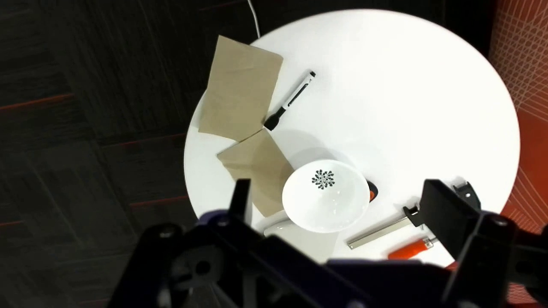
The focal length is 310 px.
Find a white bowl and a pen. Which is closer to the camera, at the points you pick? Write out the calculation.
White bowl: pixel (326, 187), depth ≈ 59.0 cm
Pen: pixel (271, 122), depth ≈ 52.1 cm
Depths: 52.1 < 59.0
Closer: pen
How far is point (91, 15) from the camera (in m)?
1.089
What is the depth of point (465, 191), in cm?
58.0
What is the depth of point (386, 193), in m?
0.600
